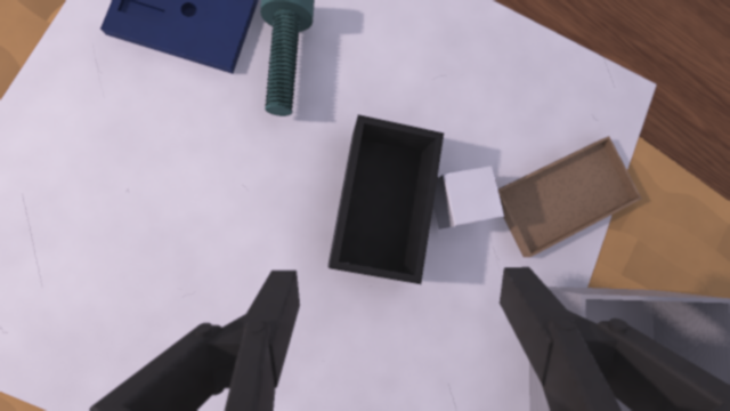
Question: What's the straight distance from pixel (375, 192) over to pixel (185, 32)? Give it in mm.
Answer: 182 mm

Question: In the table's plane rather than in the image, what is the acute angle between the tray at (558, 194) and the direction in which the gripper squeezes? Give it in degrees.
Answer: 25°

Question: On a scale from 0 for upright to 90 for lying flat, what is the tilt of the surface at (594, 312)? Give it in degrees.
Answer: 90°

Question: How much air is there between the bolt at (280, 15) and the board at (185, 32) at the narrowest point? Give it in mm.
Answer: 10 mm

